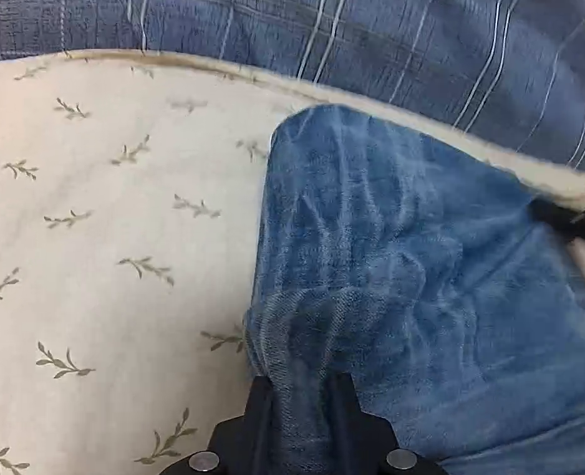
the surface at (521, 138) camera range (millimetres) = 358
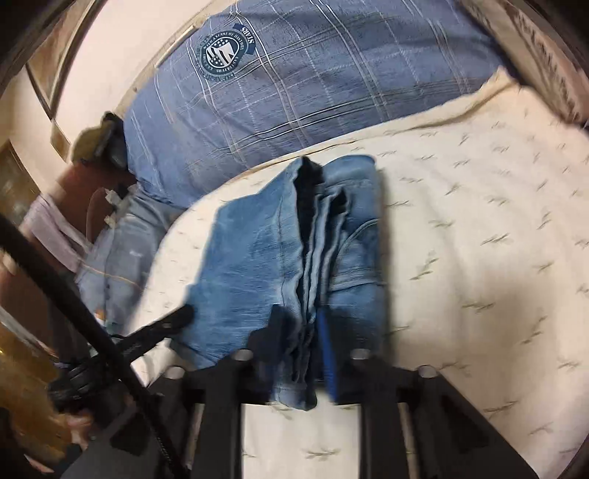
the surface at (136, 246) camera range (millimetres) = 560
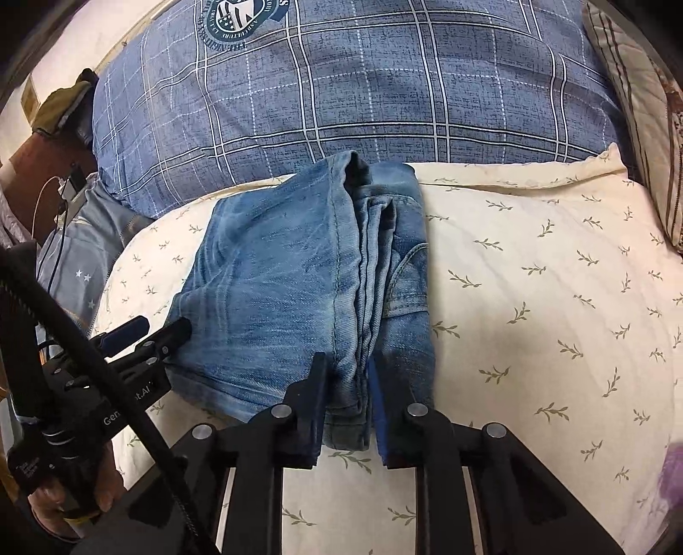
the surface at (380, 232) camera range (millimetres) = 168
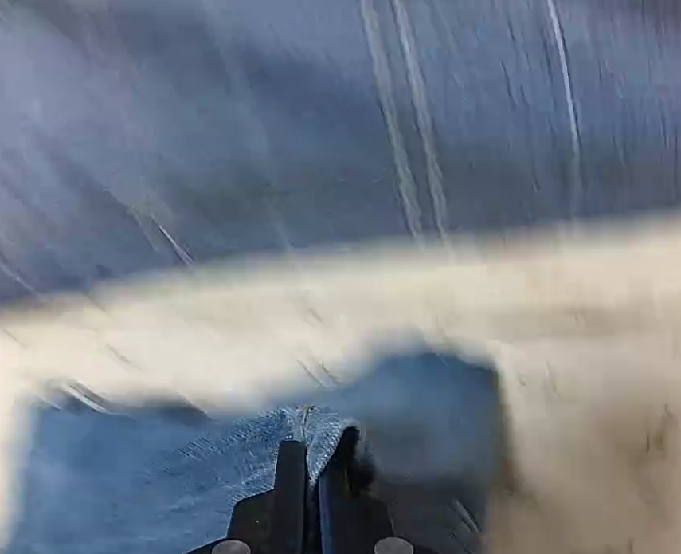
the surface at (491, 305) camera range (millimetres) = 252
